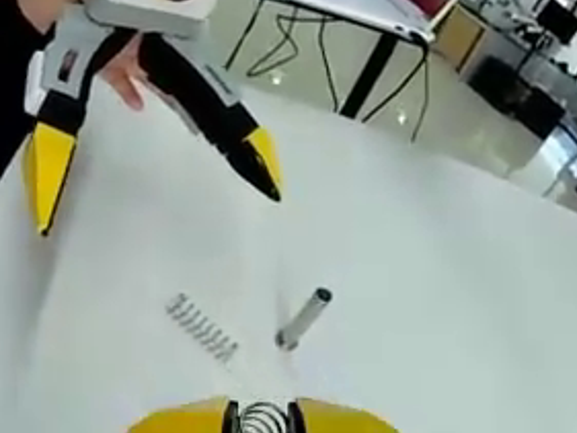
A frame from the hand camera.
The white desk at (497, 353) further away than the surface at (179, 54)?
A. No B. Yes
B
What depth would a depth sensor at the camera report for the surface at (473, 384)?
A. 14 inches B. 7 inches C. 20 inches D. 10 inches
A
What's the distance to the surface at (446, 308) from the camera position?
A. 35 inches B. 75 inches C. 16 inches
C
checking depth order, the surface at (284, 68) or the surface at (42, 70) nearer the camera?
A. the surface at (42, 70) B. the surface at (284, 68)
A
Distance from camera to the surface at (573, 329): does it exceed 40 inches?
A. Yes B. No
B
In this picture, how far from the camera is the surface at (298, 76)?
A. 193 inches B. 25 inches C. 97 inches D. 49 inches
C
